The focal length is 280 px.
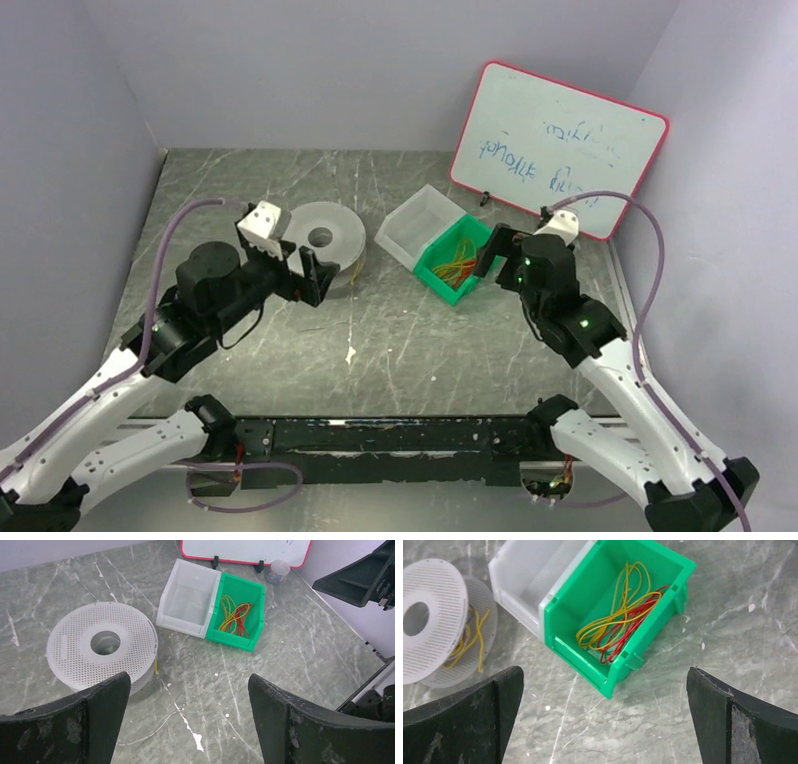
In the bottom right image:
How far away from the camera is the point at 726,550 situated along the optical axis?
361 mm

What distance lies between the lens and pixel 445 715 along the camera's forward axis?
0.09m

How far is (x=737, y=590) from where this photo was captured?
347 mm

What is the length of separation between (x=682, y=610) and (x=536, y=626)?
196 mm

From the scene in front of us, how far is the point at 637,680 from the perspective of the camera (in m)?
0.37

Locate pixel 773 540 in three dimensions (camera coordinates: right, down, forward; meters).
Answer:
(0.222, -0.143, 0.343)

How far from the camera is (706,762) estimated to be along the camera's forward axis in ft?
0.39

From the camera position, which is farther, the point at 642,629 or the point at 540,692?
the point at 540,692

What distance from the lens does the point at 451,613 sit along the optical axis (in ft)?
1.36

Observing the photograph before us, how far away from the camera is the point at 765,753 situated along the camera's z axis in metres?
0.07

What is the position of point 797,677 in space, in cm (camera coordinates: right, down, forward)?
(22.2, 2.9, 30.7)

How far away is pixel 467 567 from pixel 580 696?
326 millimetres

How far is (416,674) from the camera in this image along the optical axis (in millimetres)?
414

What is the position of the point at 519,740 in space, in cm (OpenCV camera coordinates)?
(-11.5, 12.6, 41.2)

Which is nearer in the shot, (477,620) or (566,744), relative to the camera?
(566,744)

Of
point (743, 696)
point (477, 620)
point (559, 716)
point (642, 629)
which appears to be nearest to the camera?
point (743, 696)

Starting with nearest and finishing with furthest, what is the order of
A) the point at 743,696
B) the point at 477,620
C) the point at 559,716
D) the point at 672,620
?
1. the point at 743,696
2. the point at 672,620
3. the point at 559,716
4. the point at 477,620

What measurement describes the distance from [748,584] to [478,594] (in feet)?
1.39

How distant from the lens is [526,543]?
0.41 metres

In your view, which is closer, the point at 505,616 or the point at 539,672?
the point at 539,672

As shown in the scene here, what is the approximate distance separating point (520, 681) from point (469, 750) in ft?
0.18

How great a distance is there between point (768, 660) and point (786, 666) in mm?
19

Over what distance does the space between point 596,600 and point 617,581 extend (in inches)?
1.65
